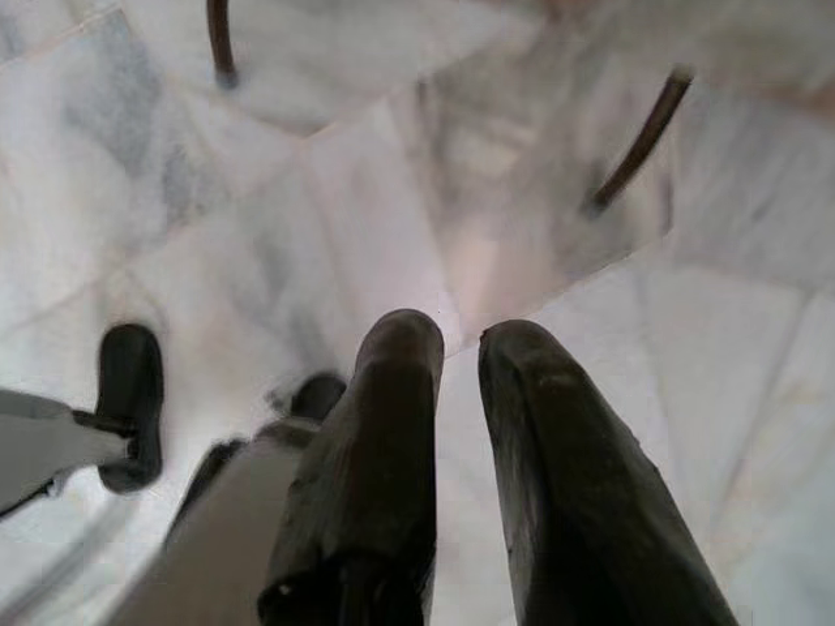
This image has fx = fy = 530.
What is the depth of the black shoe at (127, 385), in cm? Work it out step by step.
Physical size ≈ 19.3 cm
Edges: (124, 492), (130, 325)
Apparent size = √((130 - 124)² + (492 - 325)²) = 167 px
Depth = focal length × physical size / apparent size = 530 × 19.3 / 167 = 61.3 cm
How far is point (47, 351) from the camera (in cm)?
60.7
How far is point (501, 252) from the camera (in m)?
0.653
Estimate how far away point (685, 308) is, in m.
0.682
